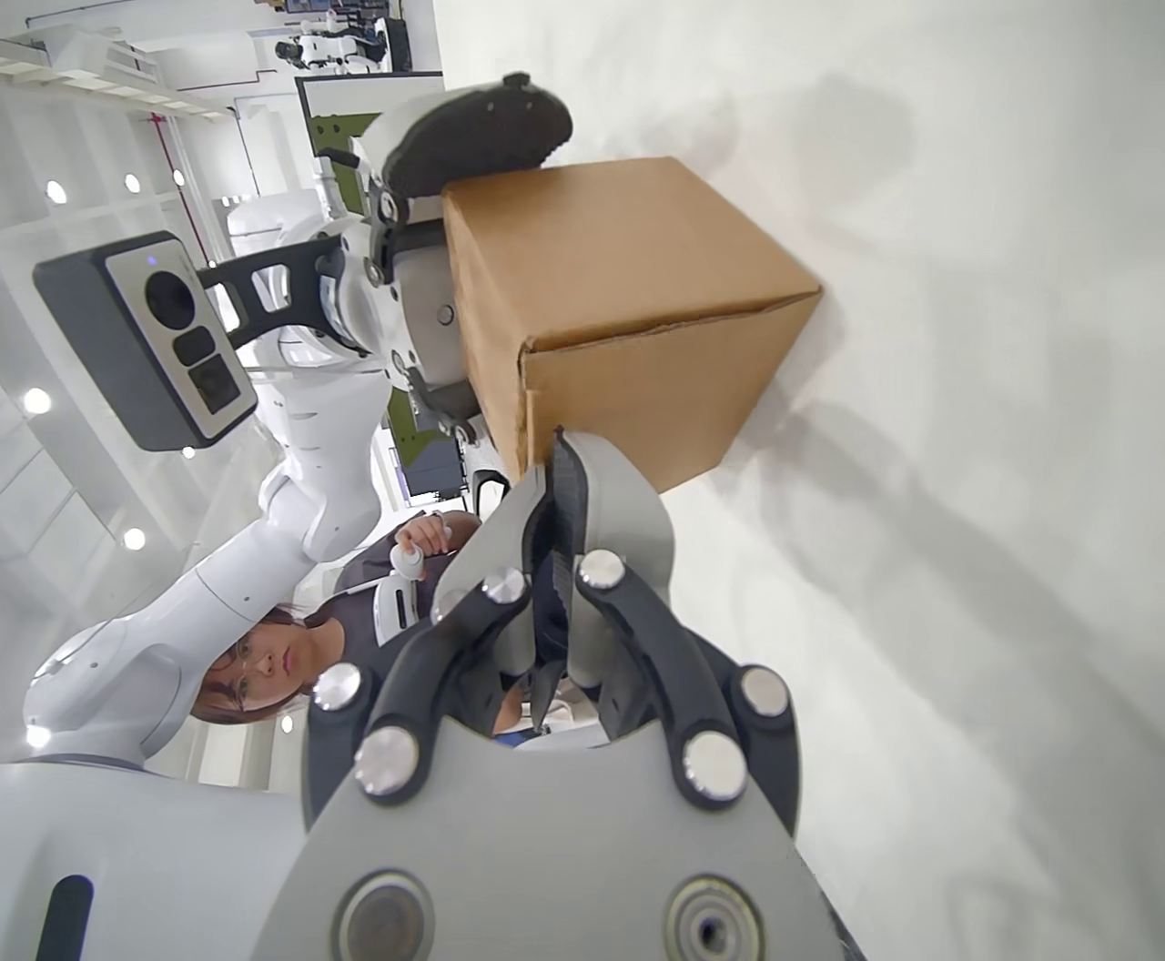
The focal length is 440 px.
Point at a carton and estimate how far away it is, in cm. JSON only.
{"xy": [628, 299], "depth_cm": 10.4}
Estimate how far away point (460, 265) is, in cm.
14.0
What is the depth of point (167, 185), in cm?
518.8
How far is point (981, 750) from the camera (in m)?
0.093
